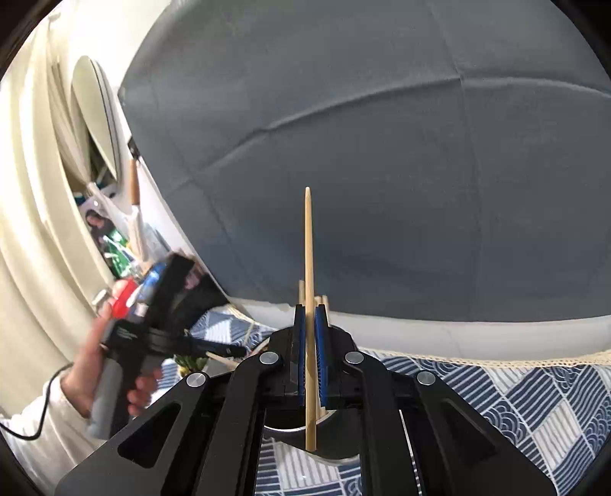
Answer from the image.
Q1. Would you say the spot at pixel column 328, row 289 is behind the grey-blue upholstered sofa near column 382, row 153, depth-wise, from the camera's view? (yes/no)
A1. yes

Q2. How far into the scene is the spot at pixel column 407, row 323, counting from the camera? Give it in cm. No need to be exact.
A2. 34

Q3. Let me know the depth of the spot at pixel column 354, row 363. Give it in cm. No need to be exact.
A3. 7

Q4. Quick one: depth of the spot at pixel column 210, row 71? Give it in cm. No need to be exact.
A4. 22

